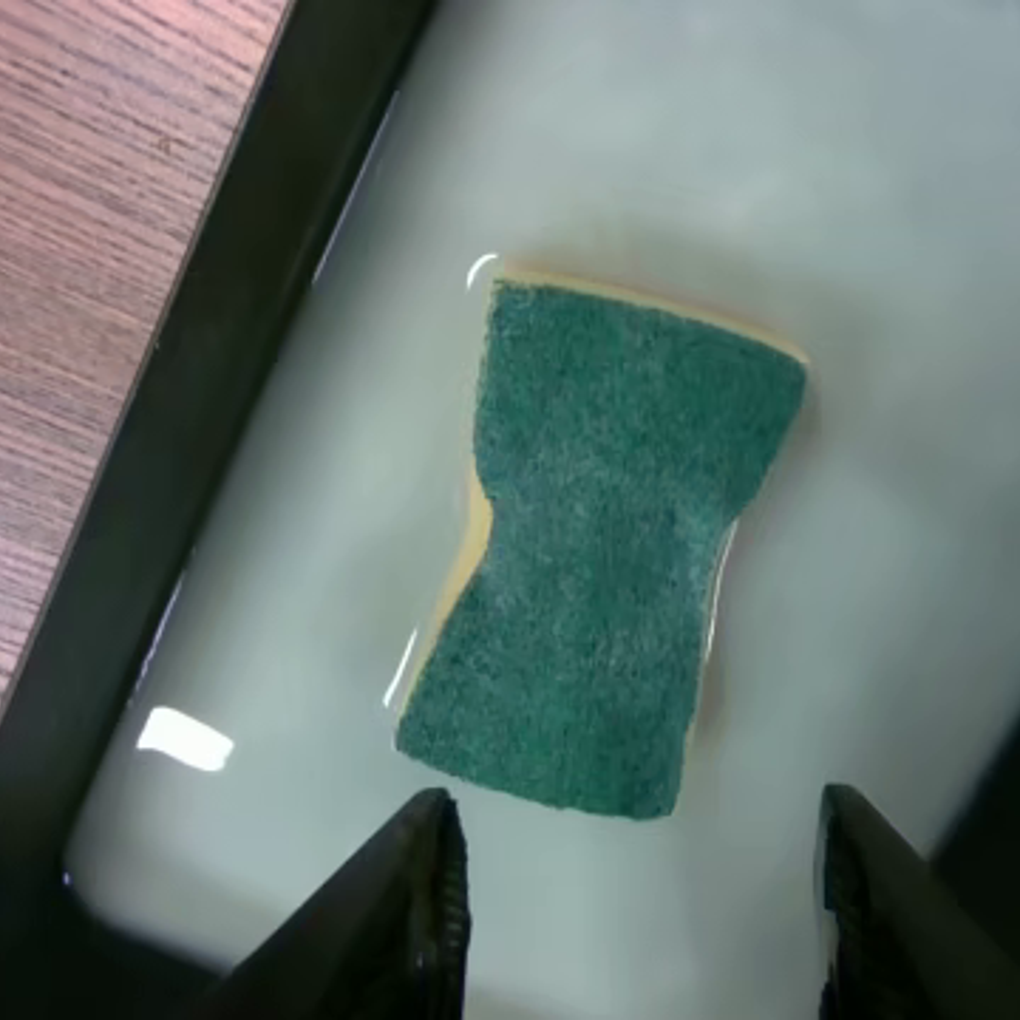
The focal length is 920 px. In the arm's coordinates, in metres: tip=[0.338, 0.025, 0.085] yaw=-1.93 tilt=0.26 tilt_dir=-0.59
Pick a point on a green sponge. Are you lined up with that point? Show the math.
Green sponge: at (596, 553)
Where the gripper would land: (612, 627)
Error right in the picture ≈ -0.003 m
Error up in the picture ≈ 0.014 m
Picture right, in the arm's axes = (cos(yaw), sin(yaw)) = (cos(-1.93), sin(-1.93)) = (-0.352, -0.936)
Picture up, in the arm's axes = (-sin(yaw), cos(yaw)) = (0.936, -0.352)
Move = error right · picture right + error up · picture up = -0.003 · (-0.352, -0.936) + 0.014 · (0.936, -0.352) = (0.014, -0.002) m
Target = tip + move = (0.338, 0.025) + (0.014, -0.002) = (0.352, 0.023) m
Distance to move = √(0.014² + (-0.002)²) = 0.014 m
Lined up (within 0.02 m)? 0.014 < 0.02, so yes
